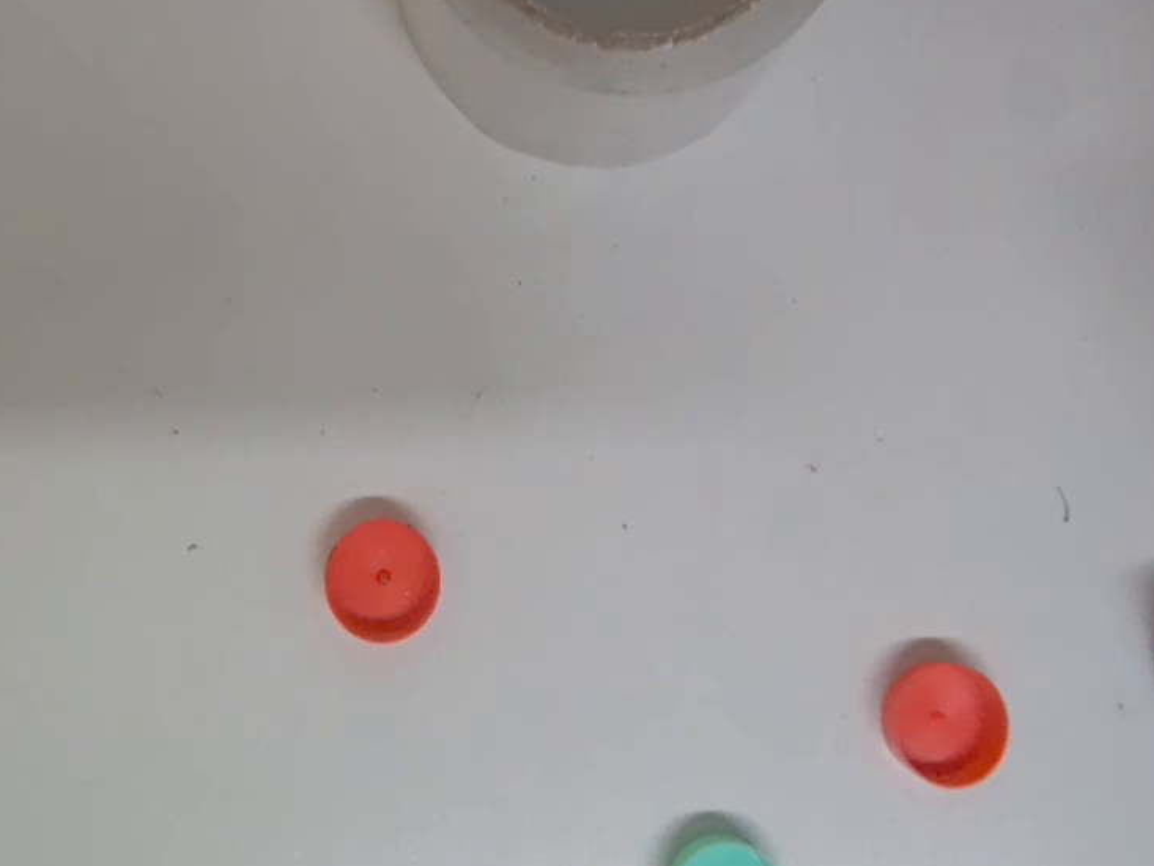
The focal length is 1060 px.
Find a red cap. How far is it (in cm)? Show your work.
Location: (377, 577)
Edge pixels: (325, 580), (440, 580)
Span in pixels = 440 - 325 = 115 px
Physical span ~ 2.7 cm
Depth = focal length * physical span / span in pixels = 1060 * 2.7 / 115 = 24.9 cm
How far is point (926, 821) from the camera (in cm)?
24.6
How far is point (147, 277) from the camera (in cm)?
25.1
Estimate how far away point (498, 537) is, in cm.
24.8
